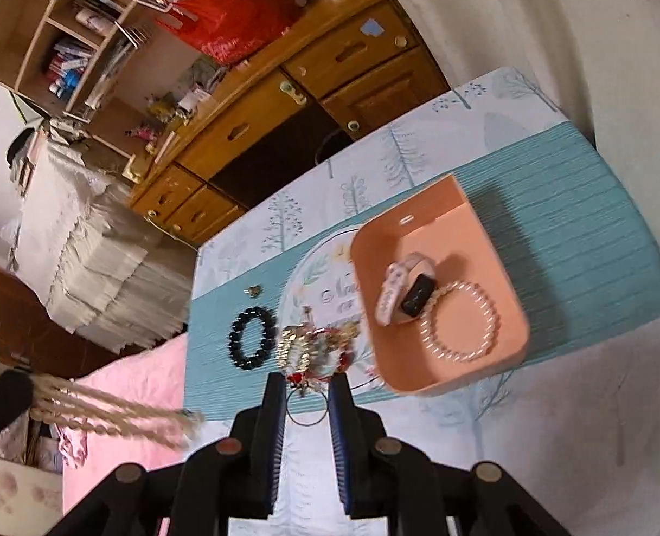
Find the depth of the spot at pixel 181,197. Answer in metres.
Close to 1.14 metres.

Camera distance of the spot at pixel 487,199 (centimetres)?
Depth: 32 centimetres.

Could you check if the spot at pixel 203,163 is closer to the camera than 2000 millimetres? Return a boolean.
true

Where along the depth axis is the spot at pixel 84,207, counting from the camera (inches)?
That's 45 inches.

